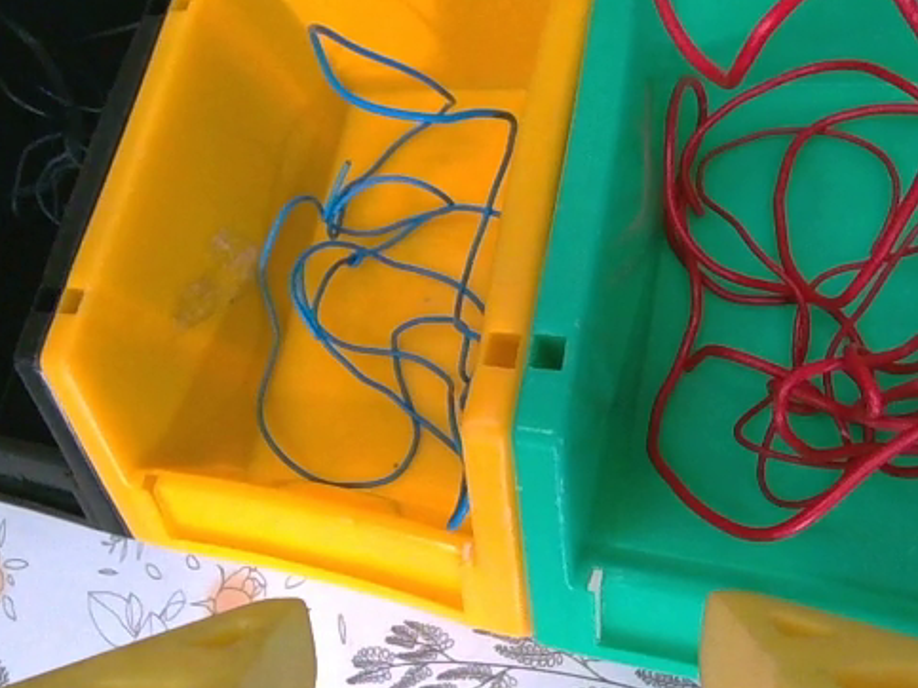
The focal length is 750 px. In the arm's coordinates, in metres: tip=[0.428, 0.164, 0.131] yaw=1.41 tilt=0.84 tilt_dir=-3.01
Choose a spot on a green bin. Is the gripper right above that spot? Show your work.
Green bin: pixel (559, 521)
Spot straight below the gripper: (613, 625)
Error right in the picture ≈ -0.005 m
Error up in the picture ≈ 0.021 m
Picture right, in the arm's axes = (cos(yaw), sin(yaw)) = (cos(1.41), sin(1.41)) = (0.160, 0.987)
Picture up, in the arm's axes = (-sin(yaw), cos(yaw)) = (-0.987, 0.160)
Move = error right × picture right + error up × picture up = -0.005 × (0.160, 0.987) + 0.021 × (-0.987, 0.160) = (-0.022, -0.002) m
Goal = tip + move = (0.428, 0.164) + (-0.022, -0.002) = (0.406, 0.162) m
Length of the move = √((-0.022)² + (-0.002)²) = 0.022 m
Lined up (within 0.02 m)? 0.022 ≥ 0.02, so no
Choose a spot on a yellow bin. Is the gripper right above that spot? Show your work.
Yellow bin: pixel (265, 6)
Spot straight below the gripper: (613, 625)
Error right in the picture ≈ -0.094 m
Error up in the picture ≈ 0.186 m
Picture right, in the arm's axes = (cos(yaw), sin(yaw)) = (cos(1.41), sin(1.41)) = (0.160, 0.987)
Picture up, in the arm's axes = (-sin(yaw), cos(yaw)) = (-0.987, 0.160)
Move = error right × picture right + error up × picture up = -0.094 × (0.160, 0.987) + 0.186 × (-0.987, 0.160) = (-0.199, -0.063) m
Goal = tip + move = (0.428, 0.164) + (-0.199, -0.063) = (0.229, 0.101) m
Length of the move = √((-0.199)² + (-0.063)²) = 0.209 m
Lined up (within 0.02 m)? 0.209 ≥ 0.02, so no
